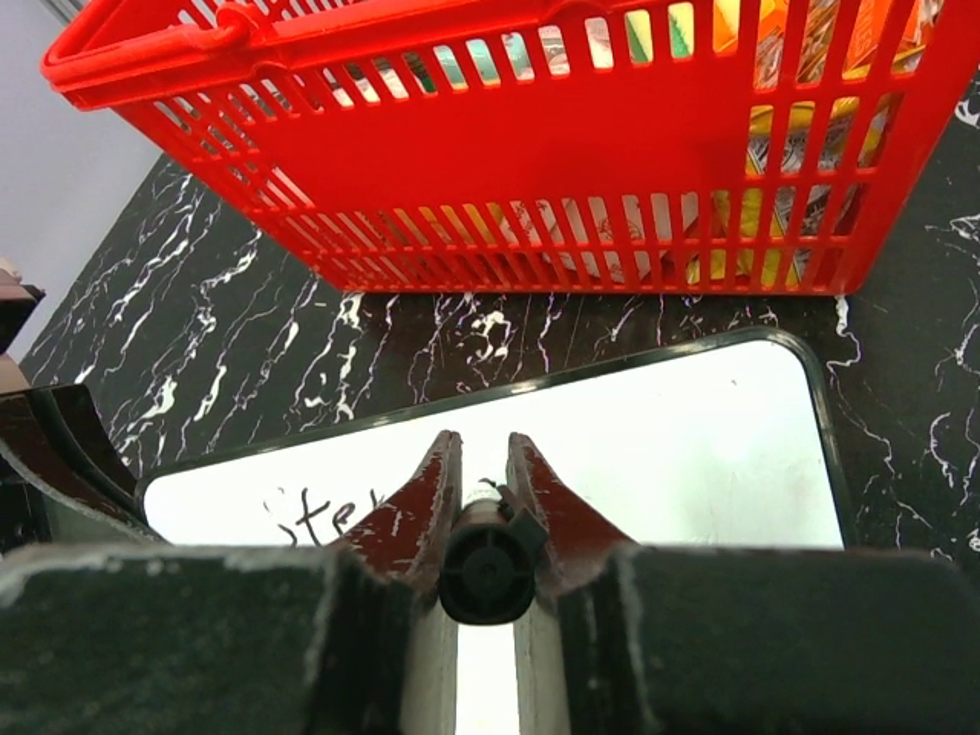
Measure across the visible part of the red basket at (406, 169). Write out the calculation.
Actual size ≈ 39.2 cm
Edge pixels: (163, 147), (931, 147)
Size in pixels = 931 - 163 = 768 px
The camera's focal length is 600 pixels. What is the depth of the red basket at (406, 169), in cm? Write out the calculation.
Distance = focal length × actual size / size in pixels = 600 × 39.2 / 768 = 30.6 cm
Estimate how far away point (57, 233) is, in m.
0.676
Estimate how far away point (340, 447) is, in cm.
25.4
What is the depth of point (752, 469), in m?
0.215
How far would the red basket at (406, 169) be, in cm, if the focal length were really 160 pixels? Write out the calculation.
Distance = focal length × actual size / size in pixels = 160 × 39.2 / 768 = 8.2 cm
